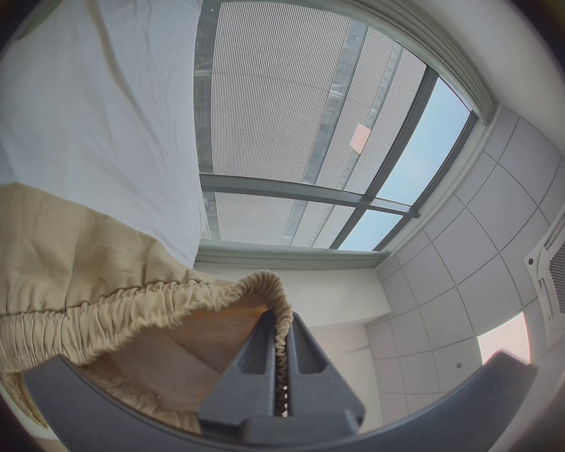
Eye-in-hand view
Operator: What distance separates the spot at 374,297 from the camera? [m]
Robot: 2.204m
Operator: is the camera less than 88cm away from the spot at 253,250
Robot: no
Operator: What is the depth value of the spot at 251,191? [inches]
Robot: 51.5in
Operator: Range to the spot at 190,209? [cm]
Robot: 98.6cm
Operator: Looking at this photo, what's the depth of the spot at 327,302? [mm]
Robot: 1997mm
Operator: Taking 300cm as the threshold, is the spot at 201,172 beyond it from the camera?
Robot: no
